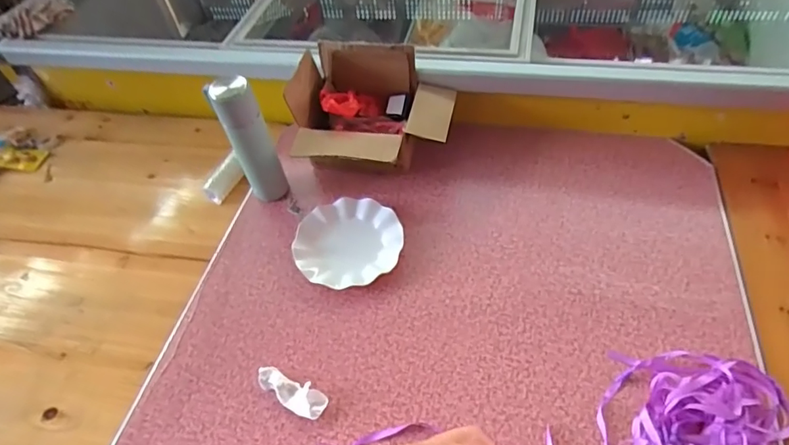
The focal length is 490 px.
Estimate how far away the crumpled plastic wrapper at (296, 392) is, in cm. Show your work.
Opposite edges: (258, 369), (323, 411)
True size: about 11.0 cm
Size in pixels = sqrt((323 - 258)^2 + (411 - 369)^2) = 77 px
Distance from the camera = focal length * true size / size in pixels = 490 * 11.0 / 77 = 70.0 cm
